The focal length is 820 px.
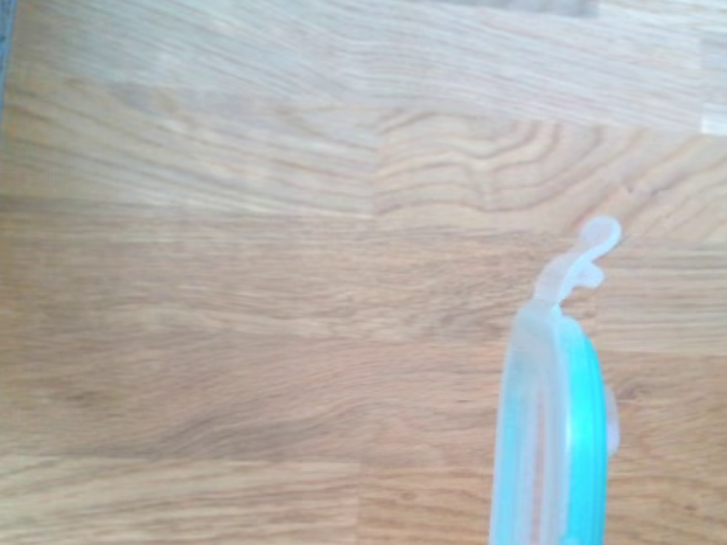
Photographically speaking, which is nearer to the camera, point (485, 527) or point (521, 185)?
point (485, 527)

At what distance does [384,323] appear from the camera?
34.5 cm

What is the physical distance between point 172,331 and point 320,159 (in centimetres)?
9.5

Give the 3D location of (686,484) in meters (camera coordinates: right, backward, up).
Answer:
(0.138, -0.347, -0.090)

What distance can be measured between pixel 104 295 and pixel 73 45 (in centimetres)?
10.6

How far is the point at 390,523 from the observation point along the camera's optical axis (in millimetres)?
333

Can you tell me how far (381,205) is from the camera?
0.353 meters

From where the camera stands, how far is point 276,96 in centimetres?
35.5

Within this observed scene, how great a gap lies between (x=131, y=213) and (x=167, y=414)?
8.3 centimetres

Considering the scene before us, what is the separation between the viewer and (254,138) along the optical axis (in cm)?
35.1

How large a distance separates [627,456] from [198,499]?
0.584ft

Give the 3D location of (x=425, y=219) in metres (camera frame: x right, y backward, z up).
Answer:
(0.027, -0.354, 0.023)

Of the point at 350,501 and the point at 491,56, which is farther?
the point at 491,56

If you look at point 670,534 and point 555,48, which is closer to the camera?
point 670,534

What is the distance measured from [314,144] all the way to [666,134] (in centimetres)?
16.1

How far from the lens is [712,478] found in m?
0.349

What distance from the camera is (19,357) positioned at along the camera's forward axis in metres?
0.329

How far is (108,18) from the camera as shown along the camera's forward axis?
0.352 meters

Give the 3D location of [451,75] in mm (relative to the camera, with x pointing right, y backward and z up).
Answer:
(39, -365, 88)

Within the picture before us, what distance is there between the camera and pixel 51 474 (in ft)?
1.063

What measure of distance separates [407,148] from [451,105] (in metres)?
0.028
